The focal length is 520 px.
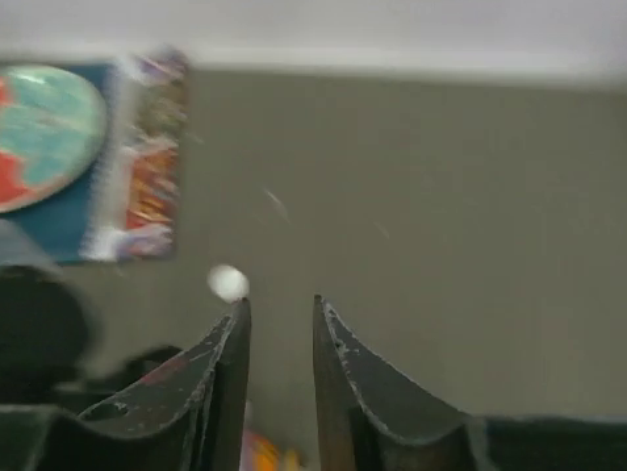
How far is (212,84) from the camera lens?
65.9 centimetres

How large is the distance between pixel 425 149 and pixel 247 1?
0.920ft

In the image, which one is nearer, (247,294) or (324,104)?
(247,294)

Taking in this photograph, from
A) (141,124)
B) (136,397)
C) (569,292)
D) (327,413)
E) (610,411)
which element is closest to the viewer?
(136,397)

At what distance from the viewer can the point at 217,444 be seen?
0.278 feet

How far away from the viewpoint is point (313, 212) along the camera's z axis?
559 millimetres

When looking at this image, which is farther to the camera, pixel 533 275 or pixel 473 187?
pixel 473 187

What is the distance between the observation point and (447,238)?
53.7 cm

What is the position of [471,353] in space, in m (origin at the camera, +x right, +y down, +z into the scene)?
(0.145, 0.108, 0.478)

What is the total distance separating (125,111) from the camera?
635 millimetres

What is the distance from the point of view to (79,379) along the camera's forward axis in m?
0.228

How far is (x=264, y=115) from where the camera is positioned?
24.80 inches

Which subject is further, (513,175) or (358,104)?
(358,104)

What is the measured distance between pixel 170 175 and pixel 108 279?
13.4 centimetres

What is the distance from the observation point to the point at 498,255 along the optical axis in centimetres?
52.6

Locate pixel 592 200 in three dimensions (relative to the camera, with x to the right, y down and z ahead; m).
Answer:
(0.297, -0.037, 0.557)

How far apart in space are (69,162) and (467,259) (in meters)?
0.453

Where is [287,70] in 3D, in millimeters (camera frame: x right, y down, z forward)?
(-34, -214, 667)

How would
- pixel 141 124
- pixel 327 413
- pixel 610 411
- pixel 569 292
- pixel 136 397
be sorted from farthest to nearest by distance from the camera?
pixel 141 124, pixel 569 292, pixel 610 411, pixel 327 413, pixel 136 397

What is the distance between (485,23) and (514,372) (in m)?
0.408

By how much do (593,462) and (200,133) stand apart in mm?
621

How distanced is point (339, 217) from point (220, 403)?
47.1cm

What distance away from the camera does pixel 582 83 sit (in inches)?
25.28
